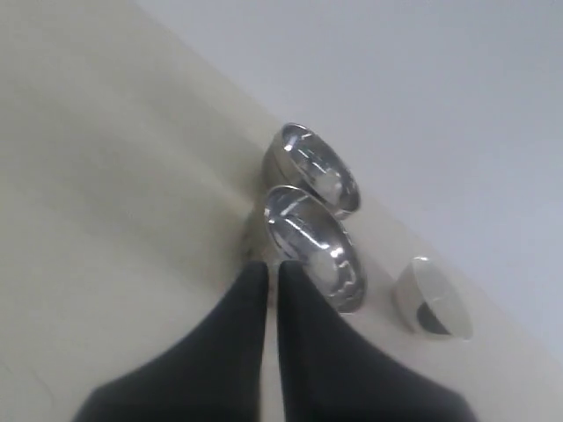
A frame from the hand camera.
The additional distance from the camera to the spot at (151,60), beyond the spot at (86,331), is 29 cm.
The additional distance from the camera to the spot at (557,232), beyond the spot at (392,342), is 24 cm.
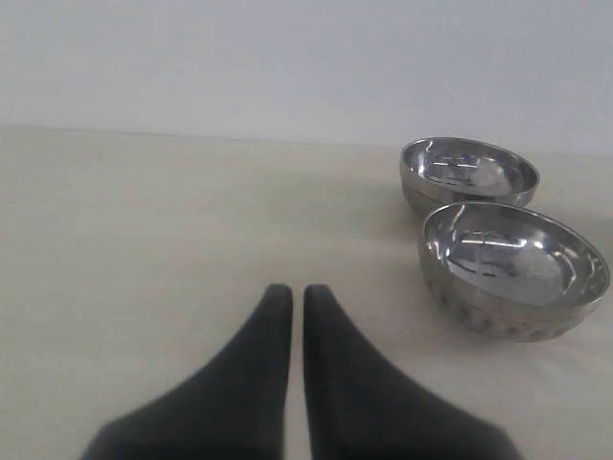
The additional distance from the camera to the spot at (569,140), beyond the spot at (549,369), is 33 cm.
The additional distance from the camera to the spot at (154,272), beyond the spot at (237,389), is 37 cm.
